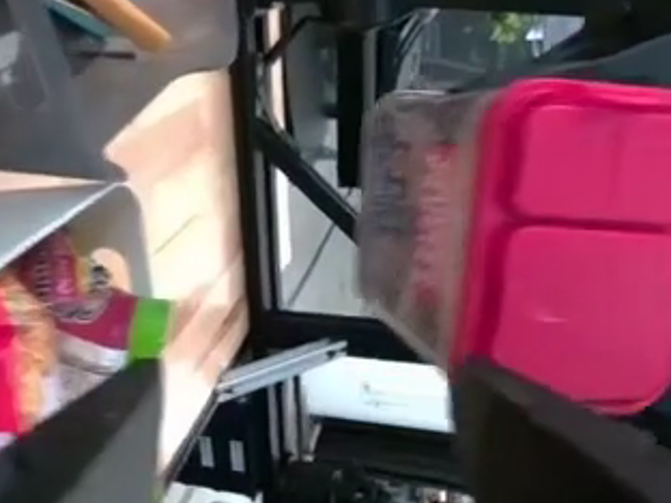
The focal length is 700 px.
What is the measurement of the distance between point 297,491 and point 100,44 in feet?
2.072

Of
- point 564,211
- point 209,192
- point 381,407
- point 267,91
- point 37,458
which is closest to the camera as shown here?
point 37,458

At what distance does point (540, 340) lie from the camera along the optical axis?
0.140 meters

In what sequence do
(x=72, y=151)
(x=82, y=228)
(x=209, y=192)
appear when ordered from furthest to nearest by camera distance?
1. (x=209, y=192)
2. (x=82, y=228)
3. (x=72, y=151)

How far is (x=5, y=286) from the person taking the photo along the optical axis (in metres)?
0.214

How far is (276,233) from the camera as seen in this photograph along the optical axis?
767 mm

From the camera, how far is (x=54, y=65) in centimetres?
23.8

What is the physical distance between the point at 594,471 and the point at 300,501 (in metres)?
0.841

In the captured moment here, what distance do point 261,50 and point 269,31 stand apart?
0.126ft

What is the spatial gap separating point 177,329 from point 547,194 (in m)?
0.468

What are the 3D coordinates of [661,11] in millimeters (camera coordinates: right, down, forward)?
(86, -64, 199)

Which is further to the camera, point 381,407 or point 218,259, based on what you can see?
point 381,407

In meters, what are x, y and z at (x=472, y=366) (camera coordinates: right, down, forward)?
(0.019, 0.017, 0.104)

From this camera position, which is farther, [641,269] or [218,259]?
[218,259]

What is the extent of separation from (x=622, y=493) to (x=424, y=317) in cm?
8.7

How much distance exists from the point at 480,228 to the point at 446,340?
0.95 inches

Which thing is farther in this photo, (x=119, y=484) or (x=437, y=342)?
(x=437, y=342)

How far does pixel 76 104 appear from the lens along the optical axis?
248 mm

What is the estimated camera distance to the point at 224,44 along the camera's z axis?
1.344 ft

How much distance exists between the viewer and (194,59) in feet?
1.339

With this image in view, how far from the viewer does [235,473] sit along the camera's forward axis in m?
0.843

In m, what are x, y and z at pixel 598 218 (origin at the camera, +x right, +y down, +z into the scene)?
(0.049, -0.006, 0.137)

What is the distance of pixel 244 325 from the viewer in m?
0.743
